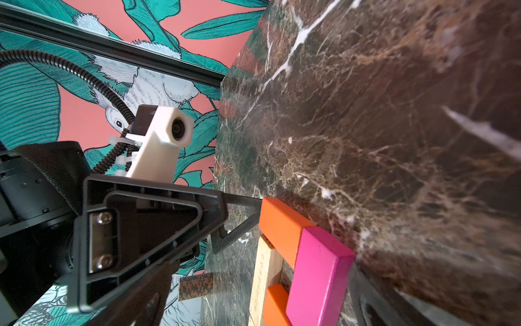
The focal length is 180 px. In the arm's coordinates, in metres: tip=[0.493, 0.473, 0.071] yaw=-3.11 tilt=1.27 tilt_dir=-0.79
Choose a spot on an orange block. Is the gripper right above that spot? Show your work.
Orange block: pixel (283, 224)
Going straight down, the gripper lands at: (310, 267)
Error right in the image ≈ -0.026 m
Error up in the image ≈ 0.023 m
Image right, in the arm's axes = (cos(yaw), sin(yaw)) = (cos(-3.11), sin(-3.11)) = (-1.000, -0.032)
Image up, in the arm's axes = (-sin(yaw), cos(yaw)) = (0.032, -1.000)
Move = error right · image right + error up · image up = -0.026 · (-1.000, -0.032) + 0.023 · (0.032, -1.000) = (0.027, -0.022) m
New position = tip + move = (0.493, 0.473) + (0.027, -0.022) = (0.520, 0.451) m
Distance to move = √(0.027² + (-0.022)²) = 0.035 m
Lined up (within 0.02 m)? 0.035 ≥ 0.02, so no
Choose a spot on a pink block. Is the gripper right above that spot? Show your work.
Pink block: pixel (324, 257)
Going straight down, the gripper lands at: (310, 267)
Error right in the image ≈ 0.012 m
Error up in the image ≈ 0.007 m
Image right, in the arm's axes = (cos(yaw), sin(yaw)) = (cos(-3.11), sin(-3.11)) = (-1.000, -0.032)
Image up, in the arm's axes = (-sin(yaw), cos(yaw)) = (0.032, -1.000)
Move = error right · image right + error up · image up = 0.012 · (-1.000, -0.032) + 0.007 · (0.032, -1.000) = (-0.012, -0.007) m
New position = tip + move = (0.493, 0.473) + (-0.012, -0.007) = (0.481, 0.466) m
Distance to move = √((-0.012)² + (-0.007)²) = 0.014 m
Lined up (within 0.02 m)? 0.014 < 0.02, so yes
